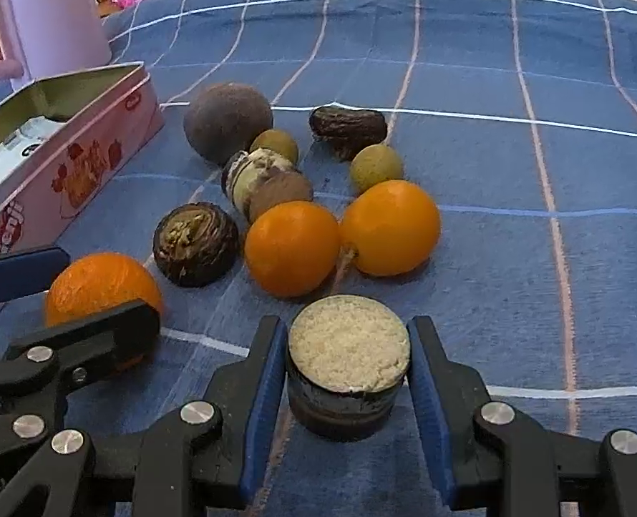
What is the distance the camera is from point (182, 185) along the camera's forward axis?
0.759ft

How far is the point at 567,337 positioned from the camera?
0.447ft

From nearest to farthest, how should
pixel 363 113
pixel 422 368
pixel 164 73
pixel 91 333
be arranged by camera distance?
pixel 422 368 → pixel 91 333 → pixel 363 113 → pixel 164 73

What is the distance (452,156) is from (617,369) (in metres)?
0.143

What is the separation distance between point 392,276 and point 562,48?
0.942ft

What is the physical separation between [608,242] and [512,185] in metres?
0.058

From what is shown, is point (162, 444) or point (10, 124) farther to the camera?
point (10, 124)

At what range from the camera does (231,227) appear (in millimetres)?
182

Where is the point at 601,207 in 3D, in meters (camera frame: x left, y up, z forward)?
(-0.135, 0.021, 0.178)

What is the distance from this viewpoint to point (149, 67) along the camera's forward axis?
398 mm

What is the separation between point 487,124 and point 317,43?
7.65 inches

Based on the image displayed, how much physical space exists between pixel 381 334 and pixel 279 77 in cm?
27.5

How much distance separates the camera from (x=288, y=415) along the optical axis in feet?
0.436

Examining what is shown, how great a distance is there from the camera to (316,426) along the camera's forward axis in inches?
4.66

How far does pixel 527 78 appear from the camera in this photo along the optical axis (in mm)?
291

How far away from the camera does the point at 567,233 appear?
0.170 meters

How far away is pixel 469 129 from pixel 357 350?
0.604 feet

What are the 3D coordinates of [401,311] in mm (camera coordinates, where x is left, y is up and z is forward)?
(-30, -20, 158)

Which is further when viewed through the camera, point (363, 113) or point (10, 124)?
point (10, 124)

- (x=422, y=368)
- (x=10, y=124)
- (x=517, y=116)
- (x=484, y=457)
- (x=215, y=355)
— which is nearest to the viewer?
(x=484, y=457)

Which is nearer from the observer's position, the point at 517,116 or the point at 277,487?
the point at 277,487

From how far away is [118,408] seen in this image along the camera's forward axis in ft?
0.453

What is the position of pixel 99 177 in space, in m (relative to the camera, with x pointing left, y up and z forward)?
(0.135, 0.046, 0.242)
